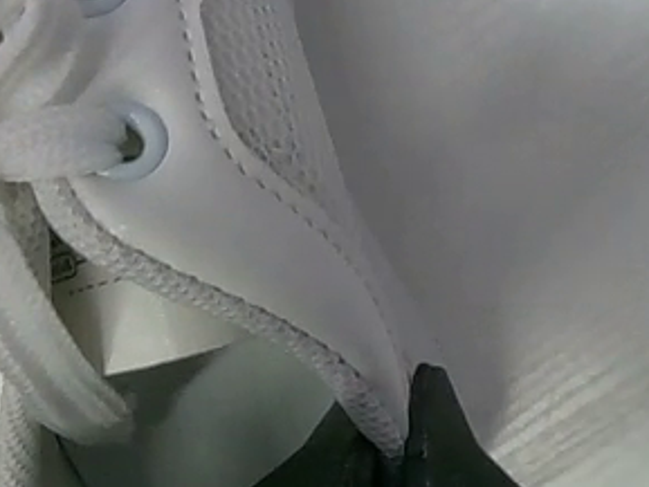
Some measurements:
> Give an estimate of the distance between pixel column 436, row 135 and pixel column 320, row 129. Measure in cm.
6.5 centimeters
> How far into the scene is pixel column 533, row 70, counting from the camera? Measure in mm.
181 millimeters
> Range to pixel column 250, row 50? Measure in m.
0.119 meters
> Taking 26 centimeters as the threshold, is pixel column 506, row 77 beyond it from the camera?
No
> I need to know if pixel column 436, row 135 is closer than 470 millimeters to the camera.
Yes
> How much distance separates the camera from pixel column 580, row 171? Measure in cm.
18.3 centimeters
